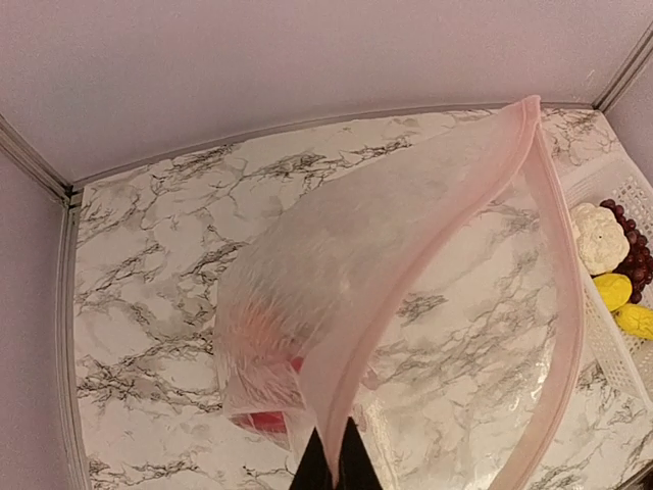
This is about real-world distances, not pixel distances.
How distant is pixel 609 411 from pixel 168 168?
2.647ft

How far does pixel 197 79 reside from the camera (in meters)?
0.429

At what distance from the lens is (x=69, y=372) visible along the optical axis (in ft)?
1.289

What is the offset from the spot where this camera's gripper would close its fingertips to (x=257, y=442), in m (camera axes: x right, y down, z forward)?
(-0.093, 0.181, 0.279)

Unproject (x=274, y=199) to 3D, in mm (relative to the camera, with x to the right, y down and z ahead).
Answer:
(-84, -76, 492)

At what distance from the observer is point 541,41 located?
0.448 meters

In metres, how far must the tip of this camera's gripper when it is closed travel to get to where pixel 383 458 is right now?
0.341

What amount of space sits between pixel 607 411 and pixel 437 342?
0.317 meters

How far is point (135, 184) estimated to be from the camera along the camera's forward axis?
50.7cm

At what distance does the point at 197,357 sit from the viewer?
40.9cm

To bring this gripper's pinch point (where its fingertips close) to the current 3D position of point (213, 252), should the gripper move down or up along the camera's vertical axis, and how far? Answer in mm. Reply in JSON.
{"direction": "up", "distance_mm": 52}

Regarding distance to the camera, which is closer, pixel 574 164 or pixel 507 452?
pixel 507 452

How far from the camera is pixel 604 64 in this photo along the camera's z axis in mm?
495

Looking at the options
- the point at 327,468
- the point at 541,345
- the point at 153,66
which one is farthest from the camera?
the point at 541,345

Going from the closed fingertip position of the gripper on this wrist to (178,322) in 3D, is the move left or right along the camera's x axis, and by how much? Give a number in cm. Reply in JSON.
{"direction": "left", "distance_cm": 20.9}

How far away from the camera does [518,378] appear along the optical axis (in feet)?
1.307

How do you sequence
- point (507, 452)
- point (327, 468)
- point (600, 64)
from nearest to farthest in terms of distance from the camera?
point (327, 468)
point (507, 452)
point (600, 64)

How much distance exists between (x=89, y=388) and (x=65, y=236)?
0.270m

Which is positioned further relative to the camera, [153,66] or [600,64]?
[600,64]

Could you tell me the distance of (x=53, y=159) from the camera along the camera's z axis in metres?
0.461

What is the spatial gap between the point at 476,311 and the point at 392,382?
148 millimetres

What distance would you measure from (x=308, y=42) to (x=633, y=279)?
0.605 metres

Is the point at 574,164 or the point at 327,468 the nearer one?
the point at 327,468

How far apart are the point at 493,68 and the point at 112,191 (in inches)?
27.49

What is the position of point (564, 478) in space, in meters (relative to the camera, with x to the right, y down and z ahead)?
(0.330, 0.322, 0.339)

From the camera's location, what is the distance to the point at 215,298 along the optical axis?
43.8cm

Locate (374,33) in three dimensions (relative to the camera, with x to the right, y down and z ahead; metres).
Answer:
(0.060, -0.310, 0.421)
